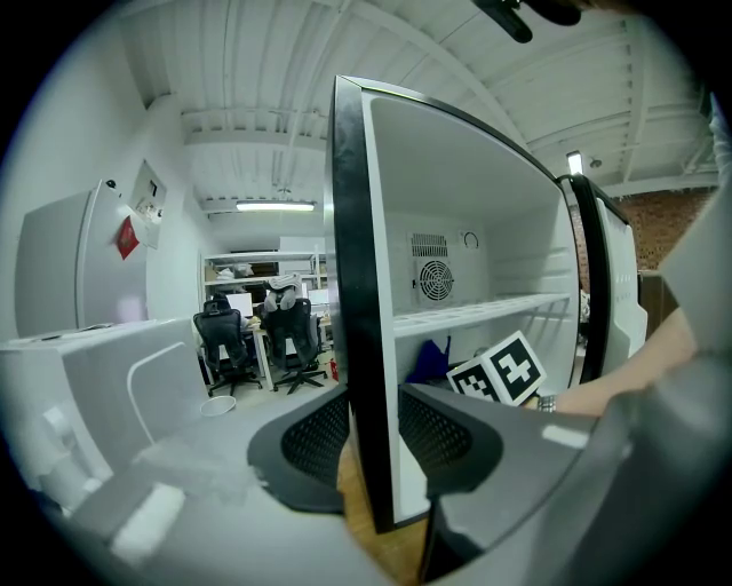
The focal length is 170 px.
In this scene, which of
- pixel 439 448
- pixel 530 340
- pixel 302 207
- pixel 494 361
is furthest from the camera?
pixel 302 207

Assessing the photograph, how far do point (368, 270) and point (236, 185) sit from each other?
3498 millimetres

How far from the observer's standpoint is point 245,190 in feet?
7.519

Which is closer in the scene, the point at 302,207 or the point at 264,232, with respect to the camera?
the point at 302,207

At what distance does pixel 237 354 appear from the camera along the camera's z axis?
1609mm

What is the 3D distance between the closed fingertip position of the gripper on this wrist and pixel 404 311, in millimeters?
226

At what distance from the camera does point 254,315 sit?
2.518 m

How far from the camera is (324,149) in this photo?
64.39 inches

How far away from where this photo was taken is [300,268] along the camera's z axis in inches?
135.56

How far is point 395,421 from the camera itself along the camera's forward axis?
0.316 ft

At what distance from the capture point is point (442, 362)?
1.006ft

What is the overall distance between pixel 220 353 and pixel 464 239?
7.532ft

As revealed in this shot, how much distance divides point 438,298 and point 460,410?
0.296 m

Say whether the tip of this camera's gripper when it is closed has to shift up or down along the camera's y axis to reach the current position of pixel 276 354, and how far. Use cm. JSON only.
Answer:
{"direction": "down", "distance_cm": 52.1}

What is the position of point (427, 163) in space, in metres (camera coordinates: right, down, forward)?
(0.060, -0.145, 0.155)

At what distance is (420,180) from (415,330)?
22.1 centimetres

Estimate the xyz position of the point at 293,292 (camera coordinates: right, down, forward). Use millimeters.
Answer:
(-710, -45, 1487)

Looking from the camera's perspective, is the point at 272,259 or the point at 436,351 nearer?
the point at 436,351

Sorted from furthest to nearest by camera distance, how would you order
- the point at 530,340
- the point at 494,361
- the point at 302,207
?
1. the point at 302,207
2. the point at 530,340
3. the point at 494,361

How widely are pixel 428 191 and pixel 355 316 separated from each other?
0.855 feet

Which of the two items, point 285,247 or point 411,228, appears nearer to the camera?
point 411,228

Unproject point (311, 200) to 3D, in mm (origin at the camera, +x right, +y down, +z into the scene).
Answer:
(-1178, -1897, 3035)

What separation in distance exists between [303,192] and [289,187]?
0.294 metres

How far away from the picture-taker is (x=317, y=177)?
2363 millimetres

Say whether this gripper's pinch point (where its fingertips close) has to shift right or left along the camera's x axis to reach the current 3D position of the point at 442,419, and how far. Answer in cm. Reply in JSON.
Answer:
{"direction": "right", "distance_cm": 2.3}

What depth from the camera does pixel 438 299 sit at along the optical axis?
1.108 ft

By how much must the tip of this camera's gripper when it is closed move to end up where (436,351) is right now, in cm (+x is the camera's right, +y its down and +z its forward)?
(11.6, 5.2, 20.4)
